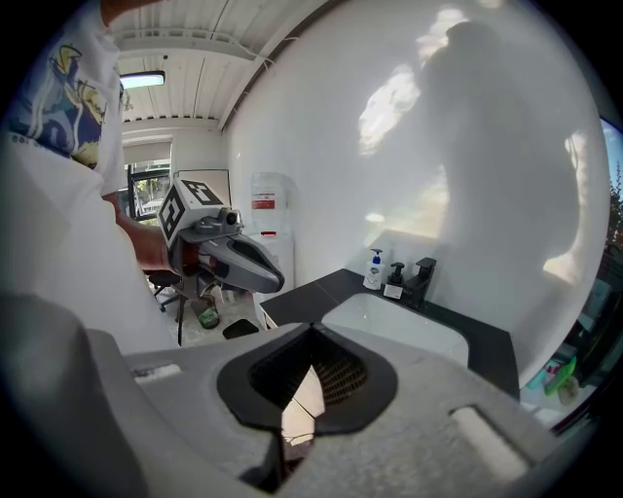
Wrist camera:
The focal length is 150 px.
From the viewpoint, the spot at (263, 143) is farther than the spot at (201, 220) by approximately 95.7 centimetres.
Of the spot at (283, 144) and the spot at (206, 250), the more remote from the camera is the spot at (283, 144).
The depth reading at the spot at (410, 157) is 42.1 centimetres.
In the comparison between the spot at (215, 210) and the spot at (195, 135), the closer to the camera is the spot at (215, 210).
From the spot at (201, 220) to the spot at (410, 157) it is 62.7 centimetres.
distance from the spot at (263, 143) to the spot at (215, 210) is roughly 134.5 centimetres
